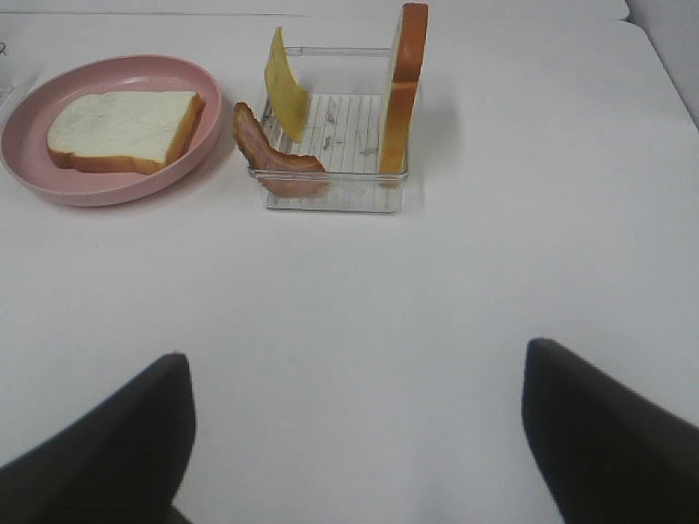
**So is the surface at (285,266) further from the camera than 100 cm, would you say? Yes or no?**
No.

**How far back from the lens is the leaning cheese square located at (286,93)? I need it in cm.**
Maybe 52.8 cm.

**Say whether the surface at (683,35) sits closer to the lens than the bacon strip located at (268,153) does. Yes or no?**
No.

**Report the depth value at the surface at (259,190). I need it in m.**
That's 0.470 m.

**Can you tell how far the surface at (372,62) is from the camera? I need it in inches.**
It's 22.1 in away.

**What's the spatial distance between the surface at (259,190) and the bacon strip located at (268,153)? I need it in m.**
~0.036 m

